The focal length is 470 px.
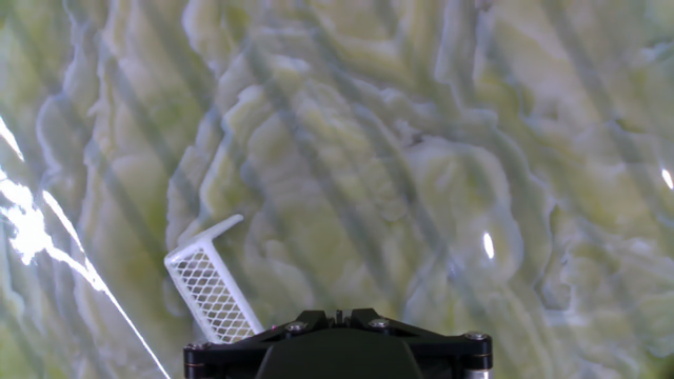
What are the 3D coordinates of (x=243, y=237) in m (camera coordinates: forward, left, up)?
(0.303, 0.062, -0.026)

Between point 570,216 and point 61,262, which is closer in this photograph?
point 570,216

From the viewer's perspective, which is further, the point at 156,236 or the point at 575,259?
the point at 156,236

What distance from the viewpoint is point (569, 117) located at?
0.892ft

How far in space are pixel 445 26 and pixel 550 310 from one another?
0.589ft

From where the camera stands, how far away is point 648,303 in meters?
0.283

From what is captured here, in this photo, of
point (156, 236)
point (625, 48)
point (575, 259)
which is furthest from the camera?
point (156, 236)

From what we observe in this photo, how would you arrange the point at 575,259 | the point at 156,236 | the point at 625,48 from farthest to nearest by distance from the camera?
the point at 156,236 → the point at 575,259 → the point at 625,48

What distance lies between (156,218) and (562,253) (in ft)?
0.829

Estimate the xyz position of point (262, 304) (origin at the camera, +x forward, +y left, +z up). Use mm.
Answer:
(308, 51, -70)

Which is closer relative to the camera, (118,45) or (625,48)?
(625,48)

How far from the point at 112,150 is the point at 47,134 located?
0.144 feet

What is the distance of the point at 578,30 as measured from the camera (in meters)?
0.264

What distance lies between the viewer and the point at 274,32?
0.283 meters

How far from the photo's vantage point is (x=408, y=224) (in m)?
0.291

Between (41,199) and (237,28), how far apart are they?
17.2cm

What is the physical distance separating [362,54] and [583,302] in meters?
0.199

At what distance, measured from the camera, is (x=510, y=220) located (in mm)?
284

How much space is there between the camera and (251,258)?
30.5 cm

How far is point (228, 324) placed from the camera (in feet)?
0.977

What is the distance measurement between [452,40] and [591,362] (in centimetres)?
21.2

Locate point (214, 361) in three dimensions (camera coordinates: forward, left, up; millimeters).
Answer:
(123, 33, -43)

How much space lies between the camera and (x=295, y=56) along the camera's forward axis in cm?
28.4
